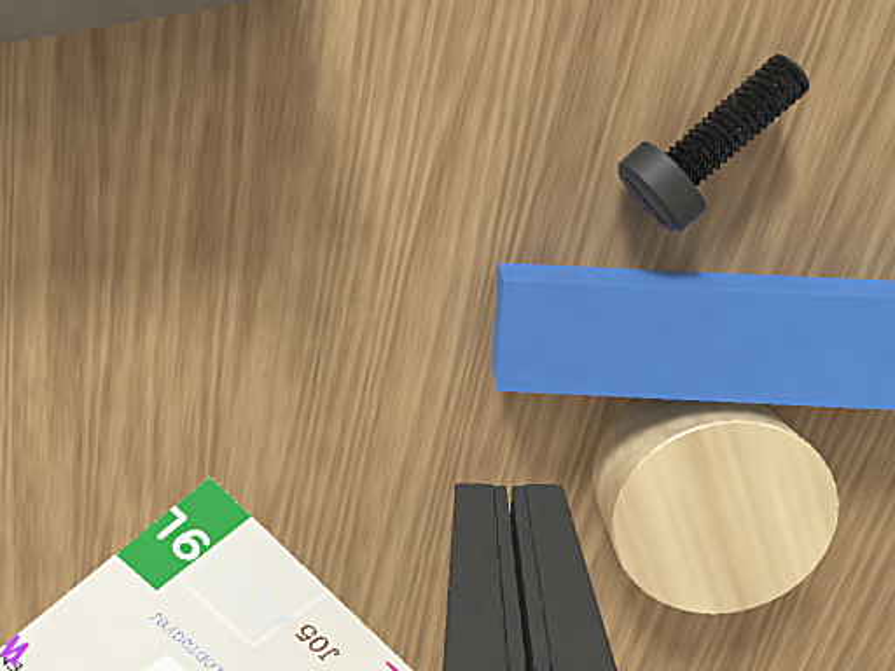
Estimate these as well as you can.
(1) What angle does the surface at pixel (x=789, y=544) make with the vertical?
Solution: 90°
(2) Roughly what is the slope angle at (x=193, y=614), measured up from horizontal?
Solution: 0°
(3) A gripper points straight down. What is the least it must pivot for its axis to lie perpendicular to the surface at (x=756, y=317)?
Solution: 0°
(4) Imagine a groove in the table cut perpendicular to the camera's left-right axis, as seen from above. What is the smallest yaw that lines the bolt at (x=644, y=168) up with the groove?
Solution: 42°
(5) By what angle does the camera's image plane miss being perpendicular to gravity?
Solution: 17°
